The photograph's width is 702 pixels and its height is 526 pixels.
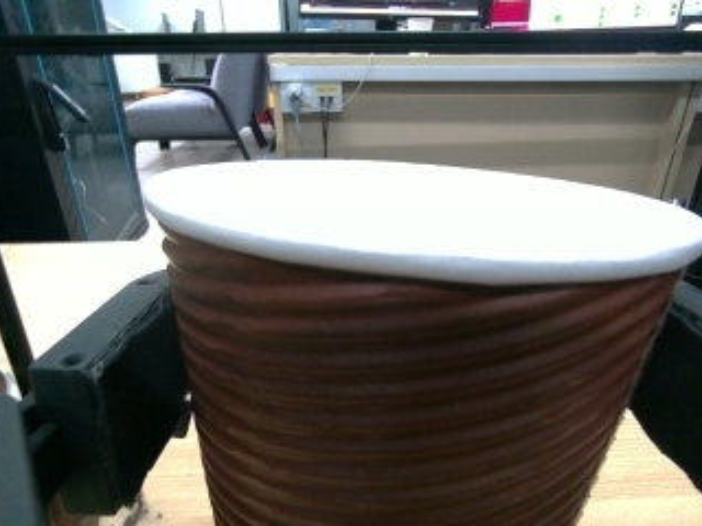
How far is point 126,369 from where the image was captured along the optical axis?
68 millimetres

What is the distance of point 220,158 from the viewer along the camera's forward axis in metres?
3.108

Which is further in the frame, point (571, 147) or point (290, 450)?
point (571, 147)

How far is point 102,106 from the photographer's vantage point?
1630 millimetres

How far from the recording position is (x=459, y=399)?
5.5cm

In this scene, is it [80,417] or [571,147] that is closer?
[80,417]

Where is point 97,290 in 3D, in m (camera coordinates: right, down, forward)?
(-0.165, 0.018, 0.311)

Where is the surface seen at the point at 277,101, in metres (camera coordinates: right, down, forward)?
(-0.205, -0.451, 1.337)

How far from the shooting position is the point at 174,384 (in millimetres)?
82

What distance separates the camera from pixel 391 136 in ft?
4.511

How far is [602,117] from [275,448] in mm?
1532

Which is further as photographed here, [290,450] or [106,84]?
[106,84]

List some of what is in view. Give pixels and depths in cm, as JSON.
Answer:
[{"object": "cup", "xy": [413, 362], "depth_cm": 5.3}]

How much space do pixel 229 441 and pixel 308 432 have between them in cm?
1.5

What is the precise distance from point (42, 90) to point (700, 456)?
1500 mm

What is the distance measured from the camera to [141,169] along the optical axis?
9.624ft

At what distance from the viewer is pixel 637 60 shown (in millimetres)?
1236

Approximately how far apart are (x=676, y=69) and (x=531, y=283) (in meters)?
1.545
